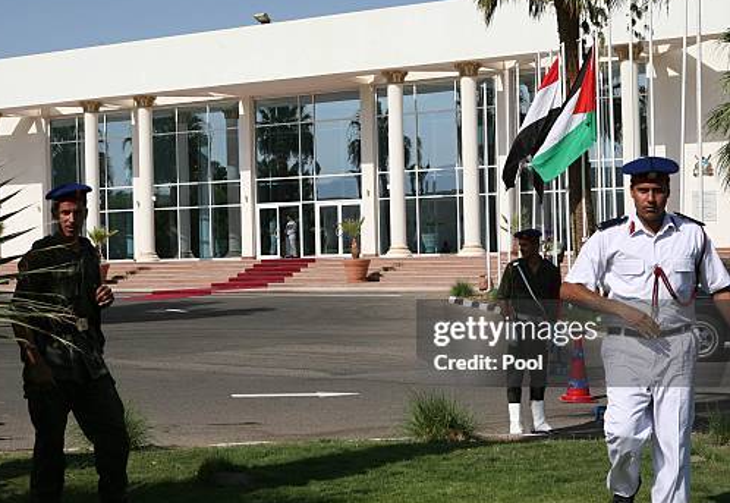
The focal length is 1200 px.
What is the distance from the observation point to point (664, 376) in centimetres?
575

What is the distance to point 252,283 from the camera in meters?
40.8

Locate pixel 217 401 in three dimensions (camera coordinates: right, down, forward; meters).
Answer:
(-1.55, 1.57, 12.54)

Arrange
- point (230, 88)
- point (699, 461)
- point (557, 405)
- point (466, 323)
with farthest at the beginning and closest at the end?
point (230, 88), point (557, 405), point (466, 323), point (699, 461)

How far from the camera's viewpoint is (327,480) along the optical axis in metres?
7.41

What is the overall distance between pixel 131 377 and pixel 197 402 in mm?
2729

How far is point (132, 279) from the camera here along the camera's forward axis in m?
43.4

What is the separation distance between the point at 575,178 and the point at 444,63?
17321 millimetres

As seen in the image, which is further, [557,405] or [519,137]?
[519,137]

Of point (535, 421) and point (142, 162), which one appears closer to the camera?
point (535, 421)

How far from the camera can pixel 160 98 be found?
48.0 m

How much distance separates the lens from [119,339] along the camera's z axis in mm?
20869

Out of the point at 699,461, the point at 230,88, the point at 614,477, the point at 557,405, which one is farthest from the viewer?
the point at 230,88

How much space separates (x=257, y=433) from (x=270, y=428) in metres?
0.28

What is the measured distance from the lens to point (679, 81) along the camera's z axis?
3714 centimetres

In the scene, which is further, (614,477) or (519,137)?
(519,137)

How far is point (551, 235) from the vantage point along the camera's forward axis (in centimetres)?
3473

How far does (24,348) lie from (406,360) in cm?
1117

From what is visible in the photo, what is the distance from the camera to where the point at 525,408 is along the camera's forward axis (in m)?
11.4

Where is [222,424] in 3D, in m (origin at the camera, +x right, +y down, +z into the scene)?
(-1.29, 1.57, 10.82)

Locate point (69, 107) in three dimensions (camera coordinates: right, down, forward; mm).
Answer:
(-12406, -6034, 49939)

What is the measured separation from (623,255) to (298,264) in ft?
120

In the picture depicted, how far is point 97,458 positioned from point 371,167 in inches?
1488
